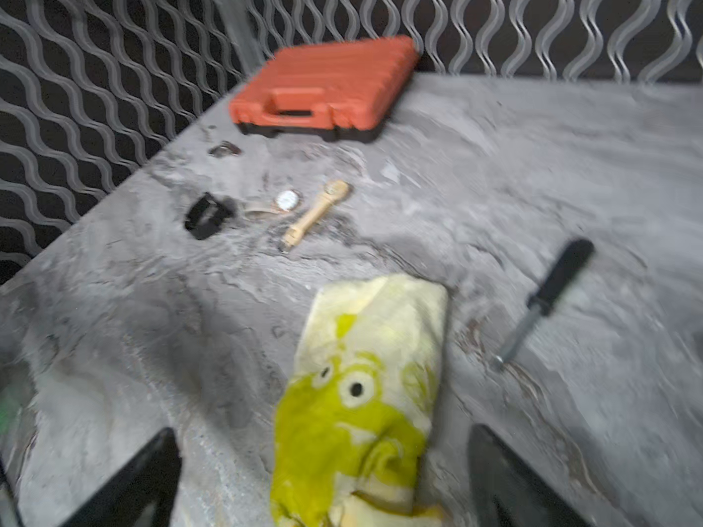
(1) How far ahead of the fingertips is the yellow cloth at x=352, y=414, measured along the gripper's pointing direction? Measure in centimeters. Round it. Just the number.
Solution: 9
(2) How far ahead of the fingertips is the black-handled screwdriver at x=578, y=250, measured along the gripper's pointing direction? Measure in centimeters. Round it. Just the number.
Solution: 20
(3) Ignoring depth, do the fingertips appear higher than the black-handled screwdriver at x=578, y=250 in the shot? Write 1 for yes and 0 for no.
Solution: 0
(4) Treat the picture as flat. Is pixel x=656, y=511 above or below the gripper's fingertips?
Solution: below
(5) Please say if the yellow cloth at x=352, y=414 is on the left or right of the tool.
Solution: right
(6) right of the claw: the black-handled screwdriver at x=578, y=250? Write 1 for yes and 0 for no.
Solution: 1
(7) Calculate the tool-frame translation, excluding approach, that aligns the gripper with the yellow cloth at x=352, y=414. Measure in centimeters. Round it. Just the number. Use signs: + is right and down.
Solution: 2, 10
